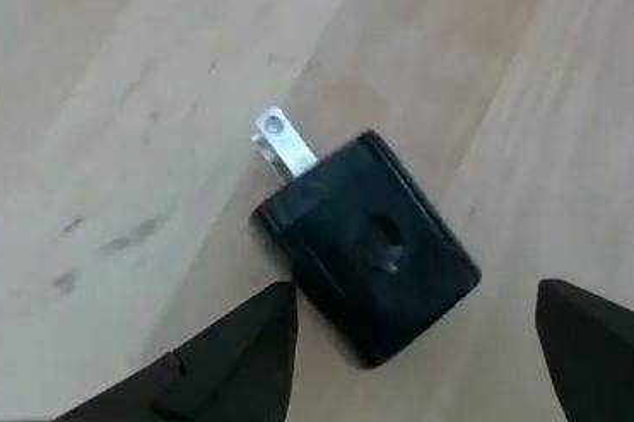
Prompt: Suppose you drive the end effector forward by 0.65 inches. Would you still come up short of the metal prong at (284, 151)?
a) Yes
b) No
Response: a) Yes

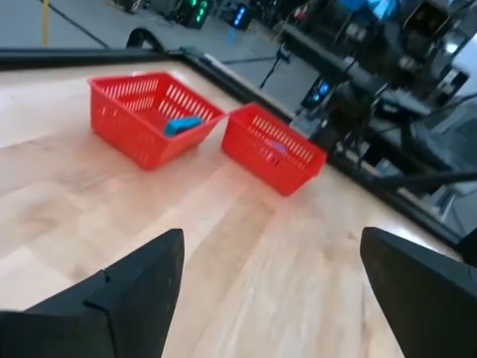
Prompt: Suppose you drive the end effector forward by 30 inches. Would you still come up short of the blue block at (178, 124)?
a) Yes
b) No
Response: b) No

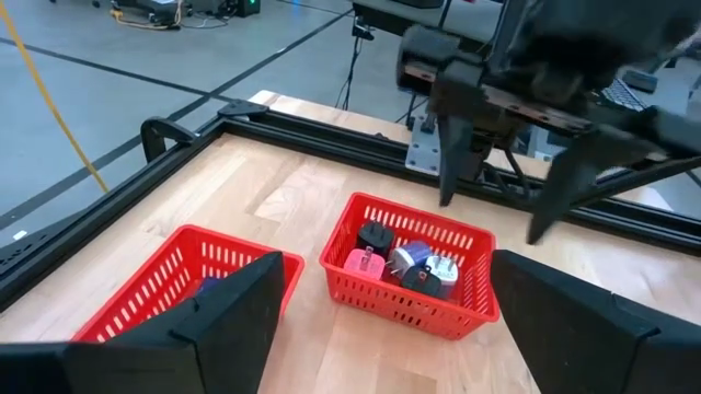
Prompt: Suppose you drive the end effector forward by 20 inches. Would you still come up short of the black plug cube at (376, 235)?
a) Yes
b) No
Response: b) No

